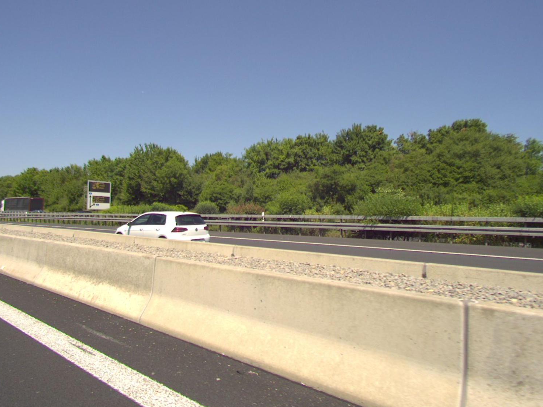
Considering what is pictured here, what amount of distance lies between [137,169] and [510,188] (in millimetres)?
57732

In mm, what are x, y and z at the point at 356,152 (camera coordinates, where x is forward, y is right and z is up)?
(48404, 10980, 6445)

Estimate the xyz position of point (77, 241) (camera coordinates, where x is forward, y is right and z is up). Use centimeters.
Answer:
(983, -546, -103)

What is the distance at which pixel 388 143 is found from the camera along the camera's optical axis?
5165 centimetres

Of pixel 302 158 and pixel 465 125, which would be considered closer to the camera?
pixel 465 125

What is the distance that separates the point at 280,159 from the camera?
2182 inches

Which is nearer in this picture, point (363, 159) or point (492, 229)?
point (492, 229)

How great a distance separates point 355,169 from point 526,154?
18.0 m

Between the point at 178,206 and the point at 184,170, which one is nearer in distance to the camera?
the point at 178,206

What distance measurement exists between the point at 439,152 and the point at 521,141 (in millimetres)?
12045

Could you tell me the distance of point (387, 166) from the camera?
149 feet

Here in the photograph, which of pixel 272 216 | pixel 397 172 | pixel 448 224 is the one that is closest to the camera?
pixel 448 224

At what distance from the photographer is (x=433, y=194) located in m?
39.1

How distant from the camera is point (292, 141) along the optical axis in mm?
57509

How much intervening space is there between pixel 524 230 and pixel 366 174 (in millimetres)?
28883

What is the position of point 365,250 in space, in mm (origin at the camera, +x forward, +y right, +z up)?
(13564, 3372, -1659)

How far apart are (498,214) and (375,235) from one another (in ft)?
18.0

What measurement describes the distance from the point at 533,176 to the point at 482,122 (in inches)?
330

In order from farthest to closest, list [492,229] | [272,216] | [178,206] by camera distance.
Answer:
1. [178,206]
2. [272,216]
3. [492,229]

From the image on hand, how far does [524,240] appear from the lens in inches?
629

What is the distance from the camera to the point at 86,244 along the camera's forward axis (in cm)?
855

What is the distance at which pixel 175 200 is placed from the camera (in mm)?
61922

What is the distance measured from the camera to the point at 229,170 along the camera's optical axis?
202 feet
